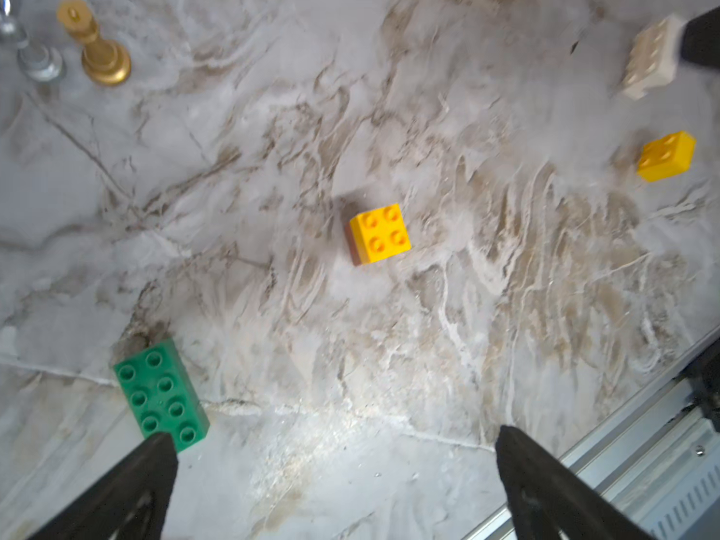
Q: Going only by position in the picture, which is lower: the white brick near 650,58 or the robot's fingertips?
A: the robot's fingertips
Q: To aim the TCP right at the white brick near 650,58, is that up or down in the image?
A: up
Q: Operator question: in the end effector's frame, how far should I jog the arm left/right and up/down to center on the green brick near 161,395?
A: 10.7 cm left and 7.2 cm down
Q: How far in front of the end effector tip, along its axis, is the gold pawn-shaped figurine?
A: ~17.4 cm
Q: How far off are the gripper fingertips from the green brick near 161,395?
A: ~15.3 cm
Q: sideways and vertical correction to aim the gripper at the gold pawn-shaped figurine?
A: 14.7 cm left and 11.0 cm up
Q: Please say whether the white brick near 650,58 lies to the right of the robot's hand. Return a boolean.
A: true
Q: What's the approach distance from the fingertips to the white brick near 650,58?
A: ~30.6 cm
